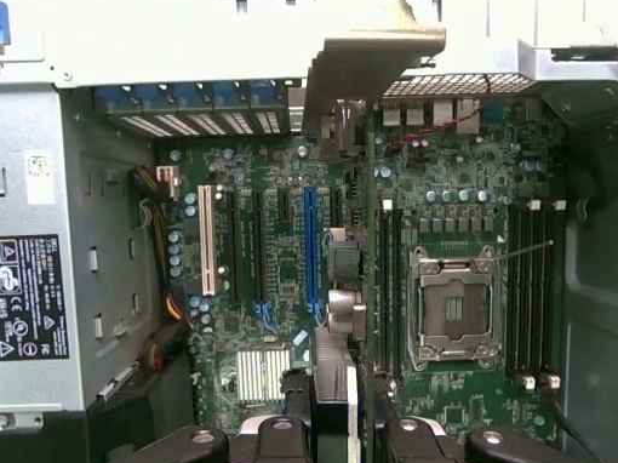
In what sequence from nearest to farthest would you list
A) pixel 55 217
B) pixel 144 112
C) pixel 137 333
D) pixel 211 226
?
pixel 55 217 < pixel 144 112 < pixel 137 333 < pixel 211 226

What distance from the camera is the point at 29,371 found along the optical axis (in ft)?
0.787

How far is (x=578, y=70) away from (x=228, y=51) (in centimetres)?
17.8

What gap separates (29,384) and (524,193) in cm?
36.4

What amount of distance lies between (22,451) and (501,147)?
380mm

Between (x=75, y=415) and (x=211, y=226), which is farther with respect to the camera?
(x=211, y=226)

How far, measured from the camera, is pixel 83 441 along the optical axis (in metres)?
0.242

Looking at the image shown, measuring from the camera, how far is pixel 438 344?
0.386 metres

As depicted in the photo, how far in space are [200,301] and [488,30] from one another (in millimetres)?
322

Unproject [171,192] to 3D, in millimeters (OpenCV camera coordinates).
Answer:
(-103, -29, 357)

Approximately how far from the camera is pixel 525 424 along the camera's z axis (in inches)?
15.53

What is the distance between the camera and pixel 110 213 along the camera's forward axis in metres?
0.292

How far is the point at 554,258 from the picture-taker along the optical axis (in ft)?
1.268

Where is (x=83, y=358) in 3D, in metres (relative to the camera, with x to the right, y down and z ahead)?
(-0.118, 0.066, 0.244)

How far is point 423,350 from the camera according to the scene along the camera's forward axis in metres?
0.386

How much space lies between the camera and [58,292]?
0.238 meters

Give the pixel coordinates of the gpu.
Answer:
(337, 373)
